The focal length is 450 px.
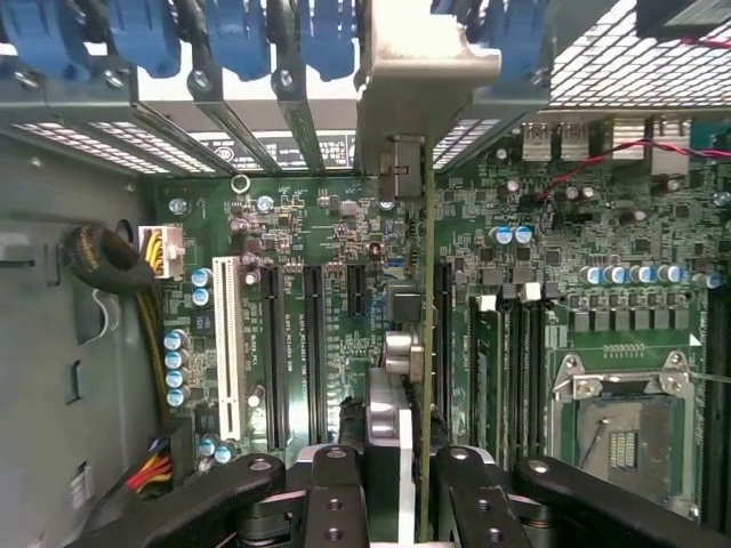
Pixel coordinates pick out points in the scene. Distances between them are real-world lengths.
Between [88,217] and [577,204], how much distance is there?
0.716ft

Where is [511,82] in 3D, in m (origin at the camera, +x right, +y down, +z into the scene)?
(0.036, -0.048, 0.109)

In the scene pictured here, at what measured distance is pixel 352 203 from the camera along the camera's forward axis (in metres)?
0.217

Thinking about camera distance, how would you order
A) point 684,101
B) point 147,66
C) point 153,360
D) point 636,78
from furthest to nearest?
point 153,360 > point 684,101 > point 636,78 > point 147,66

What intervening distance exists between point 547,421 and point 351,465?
0.536ft

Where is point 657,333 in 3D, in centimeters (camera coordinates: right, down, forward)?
(15.0, 2.8, 22.8)

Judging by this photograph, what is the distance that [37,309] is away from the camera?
0.143m

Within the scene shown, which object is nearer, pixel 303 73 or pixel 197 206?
pixel 303 73

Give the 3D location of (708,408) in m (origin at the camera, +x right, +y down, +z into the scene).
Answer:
(0.178, 0.067, 0.230)

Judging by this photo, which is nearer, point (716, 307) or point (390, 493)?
point (390, 493)

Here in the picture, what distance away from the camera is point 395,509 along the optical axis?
11.1 centimetres

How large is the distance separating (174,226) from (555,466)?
0.179 metres

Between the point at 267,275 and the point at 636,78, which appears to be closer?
the point at 636,78

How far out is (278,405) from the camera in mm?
221

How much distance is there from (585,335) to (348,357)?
0.394 ft

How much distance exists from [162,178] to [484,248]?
0.520 feet

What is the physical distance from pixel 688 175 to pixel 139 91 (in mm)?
245

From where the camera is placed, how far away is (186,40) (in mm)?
101

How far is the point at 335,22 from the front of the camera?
0.092 m

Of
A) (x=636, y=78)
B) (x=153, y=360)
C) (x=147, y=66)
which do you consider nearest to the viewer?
(x=147, y=66)

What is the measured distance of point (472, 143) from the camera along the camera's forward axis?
0.506 ft

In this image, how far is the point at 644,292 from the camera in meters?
0.226

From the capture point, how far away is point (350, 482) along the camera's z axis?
0.301 ft
